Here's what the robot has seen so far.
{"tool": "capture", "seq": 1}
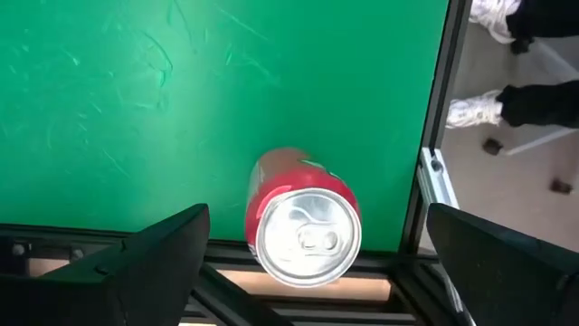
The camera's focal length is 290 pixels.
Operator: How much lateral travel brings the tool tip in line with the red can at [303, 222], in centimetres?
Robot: 0.5 centimetres to the left
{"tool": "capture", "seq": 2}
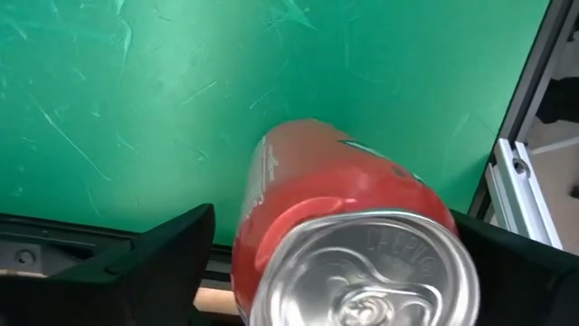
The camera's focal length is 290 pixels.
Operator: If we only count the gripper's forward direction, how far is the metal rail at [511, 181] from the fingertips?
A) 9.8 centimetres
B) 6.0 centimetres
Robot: B)
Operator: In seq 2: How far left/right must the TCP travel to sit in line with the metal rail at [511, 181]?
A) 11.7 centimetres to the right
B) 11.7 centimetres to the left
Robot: A)
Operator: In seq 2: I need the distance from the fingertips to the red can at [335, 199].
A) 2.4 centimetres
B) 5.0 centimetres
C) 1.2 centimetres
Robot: B)
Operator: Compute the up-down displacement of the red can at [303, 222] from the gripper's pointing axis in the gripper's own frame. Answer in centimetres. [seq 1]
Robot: 1.4 centimetres down
